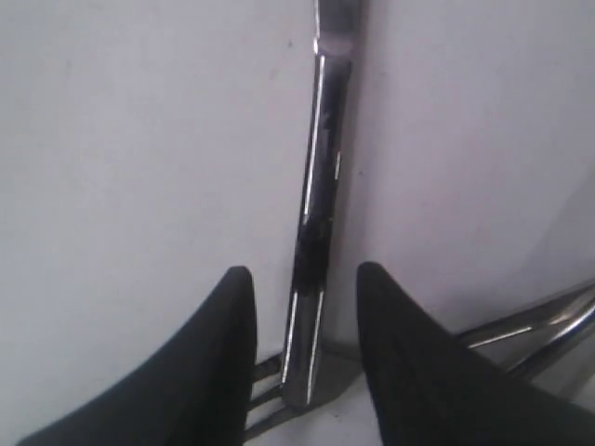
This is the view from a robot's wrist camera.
The point at (384, 78) is how far from the camera? Use a full sentence.
Answer:
The point at (384, 78) has a depth from the camera of 13.5 cm.
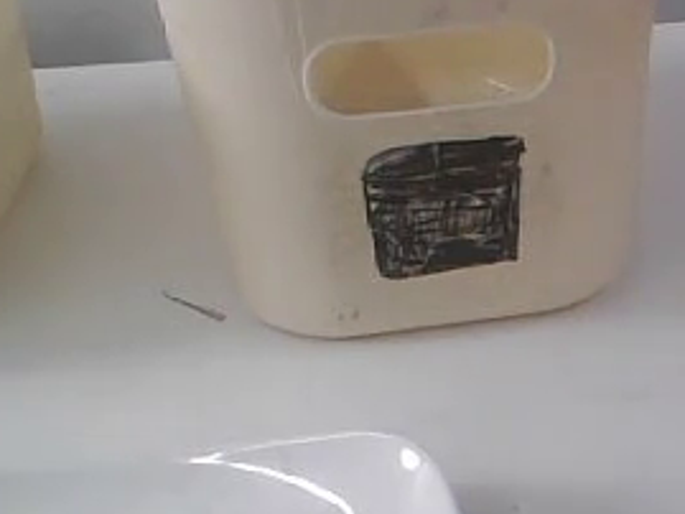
The point at (243, 108) is how far from the camera? Use a full sentence.
Answer:
The point at (243, 108) has a depth from the camera of 40.1 cm.
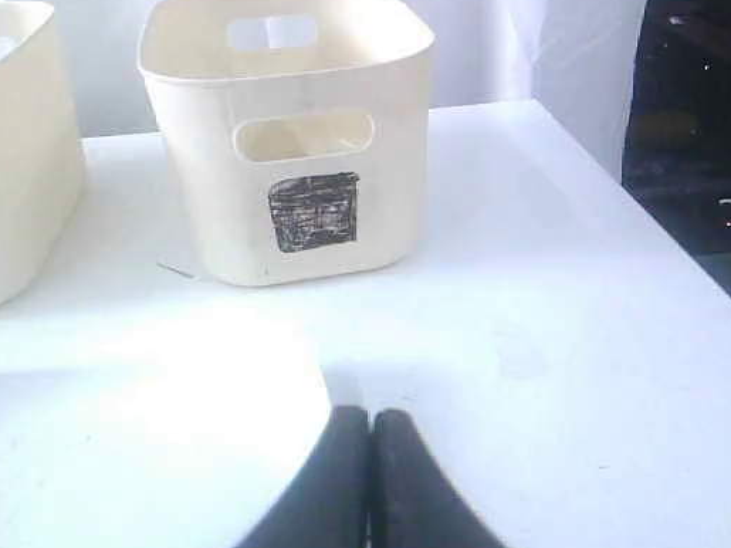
The point at (250, 486) is how far from the camera? Use a full sentence.
Answer:
The point at (250, 486) has a depth from the camera of 32.5 cm.
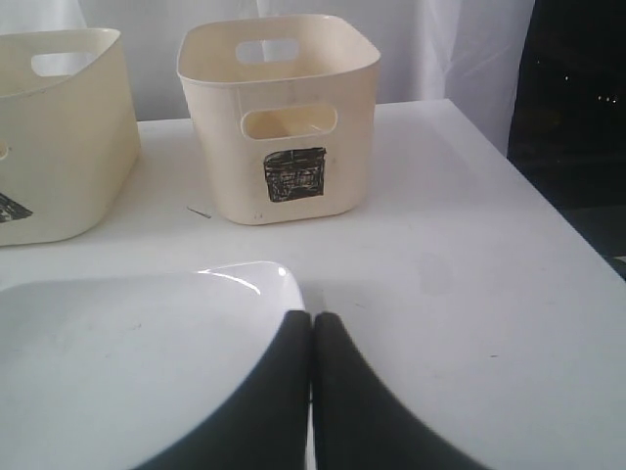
The point at (422, 80) is how far from the camera? Use a full sentence.
Answer:
The point at (422, 80) has a depth from the camera of 80.4 cm.
